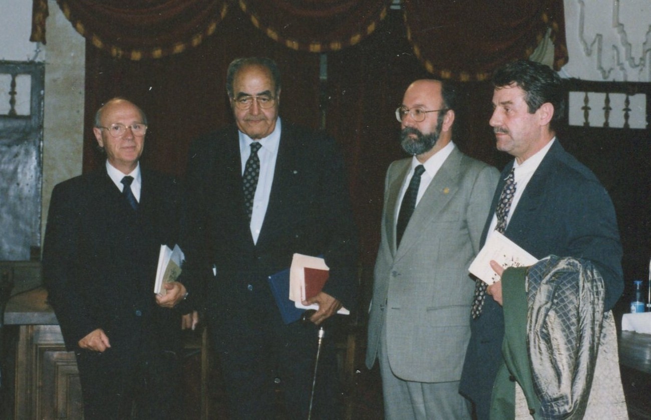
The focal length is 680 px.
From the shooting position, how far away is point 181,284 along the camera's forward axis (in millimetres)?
2760

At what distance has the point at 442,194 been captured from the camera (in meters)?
2.59

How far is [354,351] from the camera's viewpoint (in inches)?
156

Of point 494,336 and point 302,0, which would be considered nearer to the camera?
point 494,336

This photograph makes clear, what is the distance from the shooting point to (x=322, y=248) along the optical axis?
278cm

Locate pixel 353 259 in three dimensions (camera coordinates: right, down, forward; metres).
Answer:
(0.11, 0.20, 2.73)

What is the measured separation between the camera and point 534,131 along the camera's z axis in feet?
7.25

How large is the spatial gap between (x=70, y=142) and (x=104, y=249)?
2461mm

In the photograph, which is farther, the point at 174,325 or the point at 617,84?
the point at 617,84

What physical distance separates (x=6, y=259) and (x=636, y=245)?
15.2 ft

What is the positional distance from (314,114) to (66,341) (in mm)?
2776

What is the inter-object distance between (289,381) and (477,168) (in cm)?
110

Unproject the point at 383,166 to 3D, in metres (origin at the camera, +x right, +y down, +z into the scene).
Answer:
(0.44, -0.33, 5.15)

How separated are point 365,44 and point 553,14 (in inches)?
53.6

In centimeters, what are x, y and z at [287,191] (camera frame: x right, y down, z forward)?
(-15, -7, 271)

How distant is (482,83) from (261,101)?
289 cm

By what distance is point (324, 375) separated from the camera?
270 cm

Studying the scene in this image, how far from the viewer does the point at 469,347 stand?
92.9 inches

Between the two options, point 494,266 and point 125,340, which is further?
point 125,340

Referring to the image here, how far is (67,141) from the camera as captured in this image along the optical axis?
485 centimetres

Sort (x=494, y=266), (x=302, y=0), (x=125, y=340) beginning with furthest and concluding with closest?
(x=302, y=0), (x=125, y=340), (x=494, y=266)

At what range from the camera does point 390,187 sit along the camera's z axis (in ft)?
9.44

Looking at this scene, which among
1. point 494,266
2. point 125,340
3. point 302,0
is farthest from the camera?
point 302,0
